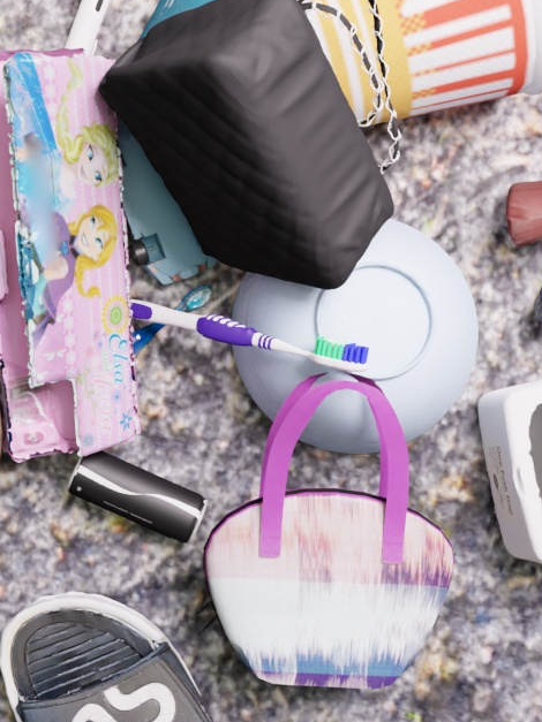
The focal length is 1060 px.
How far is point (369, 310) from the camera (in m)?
0.585
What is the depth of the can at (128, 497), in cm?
63.8
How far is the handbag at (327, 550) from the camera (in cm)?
58.9
